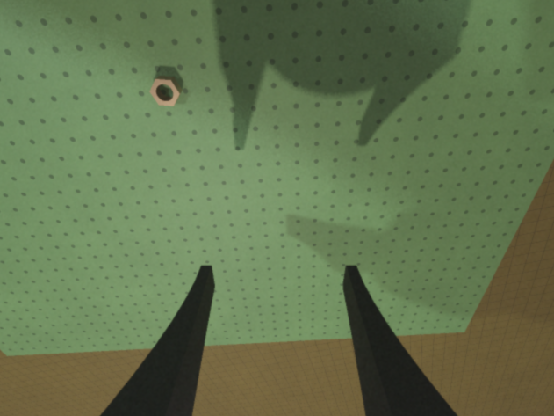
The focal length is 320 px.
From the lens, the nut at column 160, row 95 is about 16.4 cm away.
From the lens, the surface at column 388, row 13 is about 14.7 cm away.
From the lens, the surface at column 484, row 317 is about 29.7 cm away.
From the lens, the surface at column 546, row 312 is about 29.4 cm away.
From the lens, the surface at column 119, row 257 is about 23.8 cm away.
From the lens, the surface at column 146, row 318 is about 28.4 cm away.
